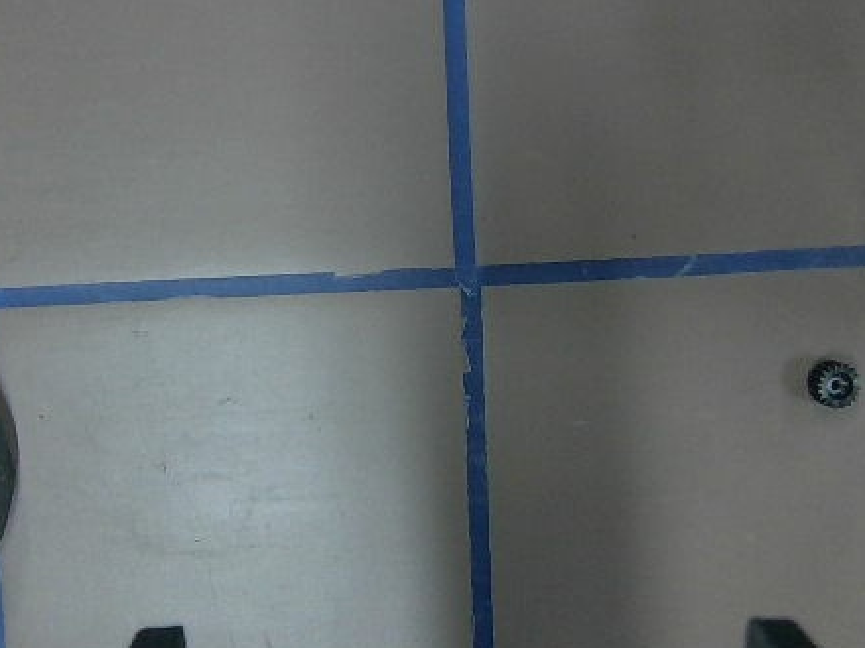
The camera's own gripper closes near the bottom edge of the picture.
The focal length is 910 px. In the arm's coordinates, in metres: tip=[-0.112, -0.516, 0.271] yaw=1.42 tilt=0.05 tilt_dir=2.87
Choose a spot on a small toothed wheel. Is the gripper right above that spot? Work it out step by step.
Small toothed wheel: at (832, 381)
Going straight down, the gripper lands at: (416, 398)
Error right in the picture ≈ 0.197 m
Error up in the picture ≈ 0.006 m
Picture right, in the arm's axes = (cos(yaw), sin(yaw)) = (cos(1.42), sin(1.42)) = (0.150, 0.989)
Picture up, in the arm's axes = (-sin(yaw), cos(yaw)) = (-0.989, 0.150)
Move = error right × picture right + error up × picture up = 0.197 × (0.150, 0.989) + 0.006 × (-0.989, 0.150) = (0.024, 0.196) m
Target = tip + move = (-0.112, -0.516) + (0.024, 0.196) = (-0.088, -0.320) m
Length of the move = √(0.024² + 0.196²) = 0.197 m
Lined up (within 0.02 m)? 0.197 ≥ 0.02, so no
